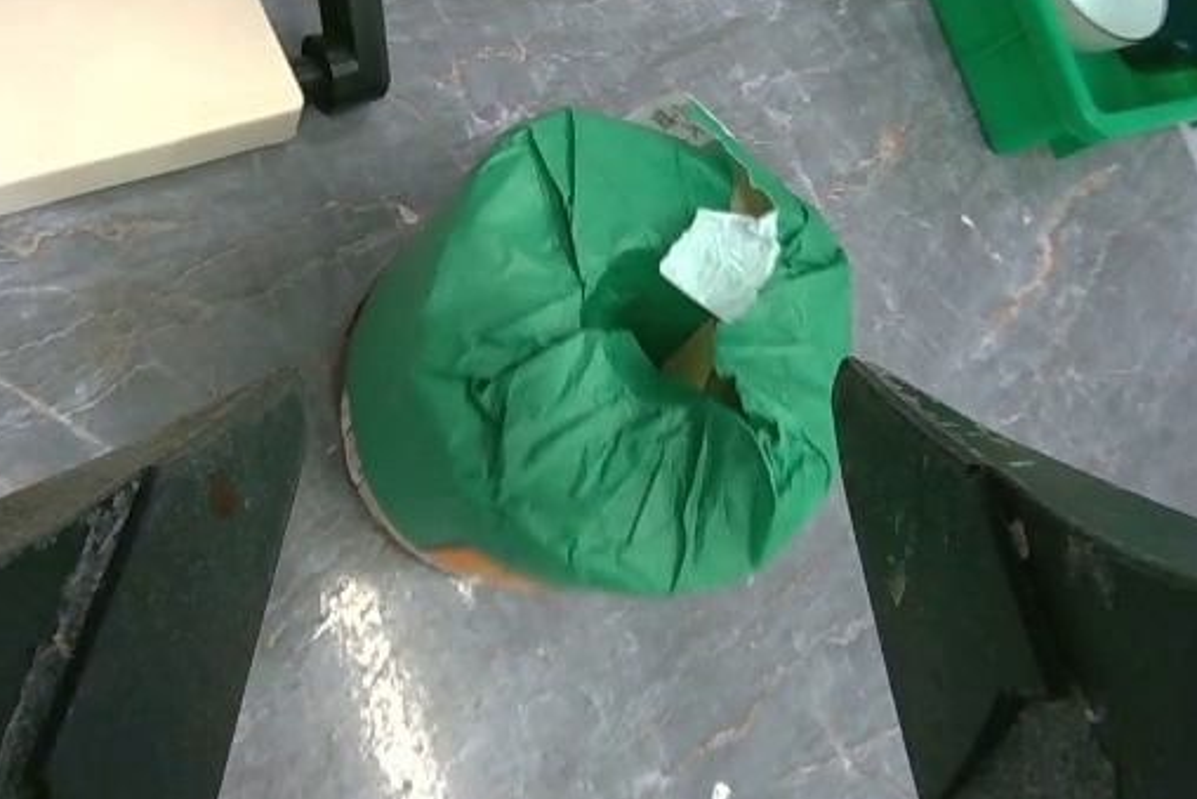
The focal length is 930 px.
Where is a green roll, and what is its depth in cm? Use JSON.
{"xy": [526, 430], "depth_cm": 19.4}
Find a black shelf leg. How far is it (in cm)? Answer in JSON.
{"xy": [342, 60], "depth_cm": 29.7}
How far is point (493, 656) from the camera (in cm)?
29.2
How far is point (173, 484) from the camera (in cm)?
10.1
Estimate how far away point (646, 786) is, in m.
0.303
